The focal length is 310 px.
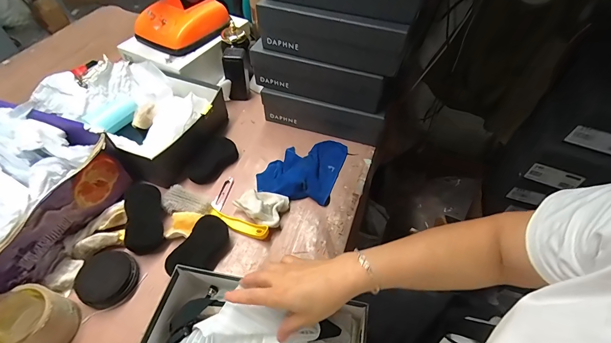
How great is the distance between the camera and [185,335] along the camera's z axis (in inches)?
17.60

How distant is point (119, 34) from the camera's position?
1.078 m

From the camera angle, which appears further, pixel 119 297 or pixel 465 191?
pixel 465 191

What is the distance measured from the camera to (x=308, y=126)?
2.525 feet

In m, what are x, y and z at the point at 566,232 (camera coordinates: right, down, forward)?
(0.213, 0.050, 0.253)

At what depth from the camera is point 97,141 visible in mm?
568

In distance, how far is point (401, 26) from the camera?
54.5 cm

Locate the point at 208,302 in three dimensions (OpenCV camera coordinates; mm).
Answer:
(-151, 204, 478)

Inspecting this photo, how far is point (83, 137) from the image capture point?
578 millimetres

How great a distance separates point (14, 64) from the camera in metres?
1.003

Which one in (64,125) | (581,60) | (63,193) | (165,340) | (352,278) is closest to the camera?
(352,278)

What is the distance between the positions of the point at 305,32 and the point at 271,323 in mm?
513

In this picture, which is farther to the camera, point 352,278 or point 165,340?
point 165,340

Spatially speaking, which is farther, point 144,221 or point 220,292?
point 144,221

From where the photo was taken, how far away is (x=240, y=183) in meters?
0.684

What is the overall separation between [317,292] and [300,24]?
486 mm

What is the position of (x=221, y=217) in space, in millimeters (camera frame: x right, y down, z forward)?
(-166, 91, 613)

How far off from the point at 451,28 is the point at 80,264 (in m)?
1.020

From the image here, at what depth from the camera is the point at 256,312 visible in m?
0.418

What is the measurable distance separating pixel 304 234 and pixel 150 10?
67.8 centimetres

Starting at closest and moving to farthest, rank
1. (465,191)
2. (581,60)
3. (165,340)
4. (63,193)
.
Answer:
(165,340), (63,193), (581,60), (465,191)

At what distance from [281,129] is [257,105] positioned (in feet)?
0.346

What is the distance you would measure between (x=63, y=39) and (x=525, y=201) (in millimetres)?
1488
